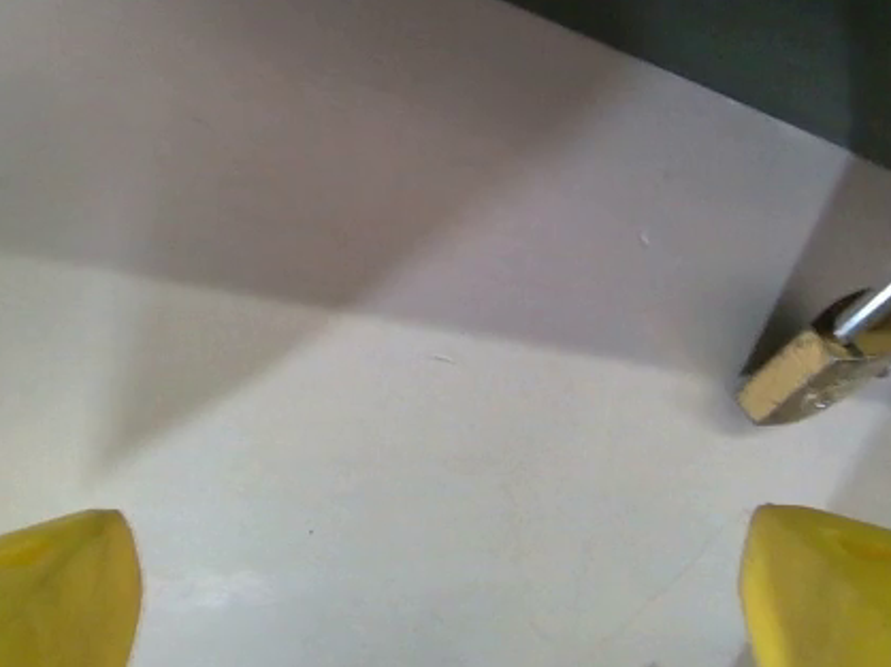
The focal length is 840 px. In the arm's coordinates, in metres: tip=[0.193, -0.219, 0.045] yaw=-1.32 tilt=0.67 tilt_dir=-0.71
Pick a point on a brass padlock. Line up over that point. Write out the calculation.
Brass padlock: pixel (815, 376)
Going straight down, the gripper lands at: (320, 470)
Offset right in the image: about 0.082 m
Offset up in the image: about 0.006 m
Image right, in the arm's axes = (cos(yaw), sin(yaw)) = (cos(-1.32), sin(-1.32)) = (0.248, -0.969)
Image up, in the arm's axes = (-sin(yaw), cos(yaw)) = (0.969, 0.248)
Move = offset right * image right + offset up * image up = 0.082 * (0.248, -0.969) + 0.006 * (0.969, 0.248) = (0.026, -0.078) m
Target = tip + move = (0.193, -0.219) + (0.026, -0.078) = (0.219, -0.297) m
Distance to move = sqrt(0.026^2 + (-0.078)^2) = 0.082 m
Lined up before moving (within 0.02 m)? 0.082 >= 0.02, so no
